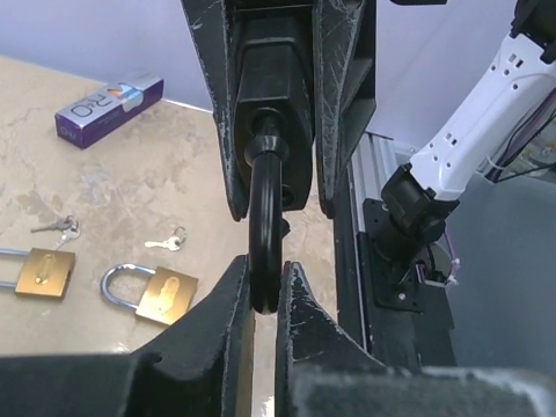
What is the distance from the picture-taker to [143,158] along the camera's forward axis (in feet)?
2.189

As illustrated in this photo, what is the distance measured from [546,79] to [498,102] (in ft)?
0.160

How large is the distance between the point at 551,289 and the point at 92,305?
0.670 metres

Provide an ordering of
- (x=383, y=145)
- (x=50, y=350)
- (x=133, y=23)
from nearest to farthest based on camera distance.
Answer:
1. (x=50, y=350)
2. (x=133, y=23)
3. (x=383, y=145)

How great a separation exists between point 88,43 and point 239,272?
30.55 inches

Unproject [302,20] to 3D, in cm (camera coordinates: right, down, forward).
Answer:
(1.0, -7.2, 17.1)

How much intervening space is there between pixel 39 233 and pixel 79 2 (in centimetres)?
40.6

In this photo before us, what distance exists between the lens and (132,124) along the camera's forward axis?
2.329ft

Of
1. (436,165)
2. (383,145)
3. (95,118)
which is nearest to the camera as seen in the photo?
(436,165)

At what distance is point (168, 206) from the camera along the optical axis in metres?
0.617

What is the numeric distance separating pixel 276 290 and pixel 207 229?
1.659 feet

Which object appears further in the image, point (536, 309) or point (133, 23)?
point (133, 23)

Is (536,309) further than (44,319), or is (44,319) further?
(536,309)

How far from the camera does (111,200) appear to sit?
0.597 m

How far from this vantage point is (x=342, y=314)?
1.885 feet

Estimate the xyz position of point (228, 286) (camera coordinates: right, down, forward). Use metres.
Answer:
(-0.012, 0.019, 0.114)

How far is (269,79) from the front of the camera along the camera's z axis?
0.494 ft

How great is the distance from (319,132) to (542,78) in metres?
0.378

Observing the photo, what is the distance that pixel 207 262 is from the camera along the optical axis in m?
0.572

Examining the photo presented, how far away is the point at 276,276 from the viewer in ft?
0.400

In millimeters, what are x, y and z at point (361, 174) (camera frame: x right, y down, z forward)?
(146, -60, 781)

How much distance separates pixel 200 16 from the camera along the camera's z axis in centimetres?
16.7

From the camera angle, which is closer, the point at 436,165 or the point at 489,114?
the point at 489,114
